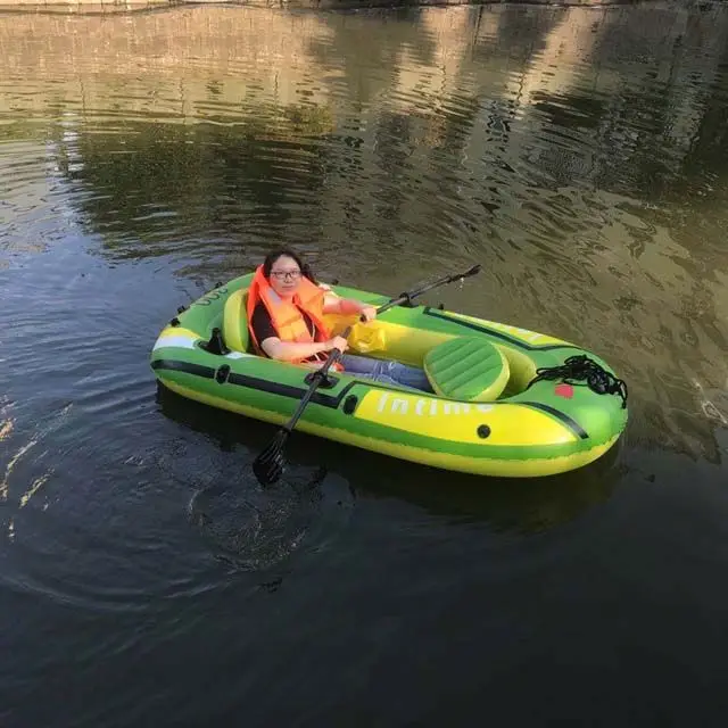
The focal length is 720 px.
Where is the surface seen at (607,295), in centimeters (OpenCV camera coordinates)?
(236, -67, 697)

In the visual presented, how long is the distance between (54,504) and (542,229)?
20.4ft

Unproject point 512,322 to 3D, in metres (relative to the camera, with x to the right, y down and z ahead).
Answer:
(1.34, -0.37, 6.48)

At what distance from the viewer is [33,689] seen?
3211mm

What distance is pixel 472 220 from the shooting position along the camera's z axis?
28.4 feet

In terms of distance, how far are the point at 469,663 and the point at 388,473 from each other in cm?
144

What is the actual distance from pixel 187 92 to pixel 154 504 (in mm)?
11108

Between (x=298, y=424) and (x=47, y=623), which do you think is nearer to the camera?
(x=47, y=623)

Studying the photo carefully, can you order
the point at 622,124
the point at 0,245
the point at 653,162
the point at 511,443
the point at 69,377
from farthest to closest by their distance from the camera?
the point at 622,124 > the point at 653,162 > the point at 0,245 > the point at 69,377 > the point at 511,443

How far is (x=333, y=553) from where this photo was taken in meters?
4.02

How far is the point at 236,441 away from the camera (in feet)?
16.1

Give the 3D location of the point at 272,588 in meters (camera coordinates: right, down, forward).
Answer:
(-0.48, 1.18, 3.79)

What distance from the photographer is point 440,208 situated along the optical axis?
8953 mm

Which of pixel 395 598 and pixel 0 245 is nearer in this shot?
pixel 395 598

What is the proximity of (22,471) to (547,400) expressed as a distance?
3.31 meters

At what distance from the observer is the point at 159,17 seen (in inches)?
866

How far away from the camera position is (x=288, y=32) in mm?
21344

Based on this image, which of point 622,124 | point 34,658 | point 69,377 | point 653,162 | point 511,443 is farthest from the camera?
point 622,124

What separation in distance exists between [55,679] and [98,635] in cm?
27

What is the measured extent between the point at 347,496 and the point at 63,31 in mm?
19090

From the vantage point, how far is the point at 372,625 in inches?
143

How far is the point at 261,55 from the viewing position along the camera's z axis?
1761 centimetres
